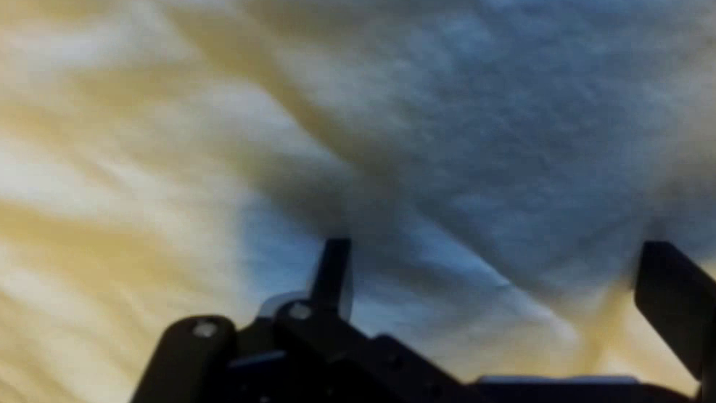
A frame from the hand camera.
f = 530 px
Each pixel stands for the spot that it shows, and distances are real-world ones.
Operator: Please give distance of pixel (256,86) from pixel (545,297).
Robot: Roughly 10.4 centimeters
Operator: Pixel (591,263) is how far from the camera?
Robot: Roughly 15.3 centimeters
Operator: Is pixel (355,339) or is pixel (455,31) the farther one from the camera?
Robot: Pixel (455,31)
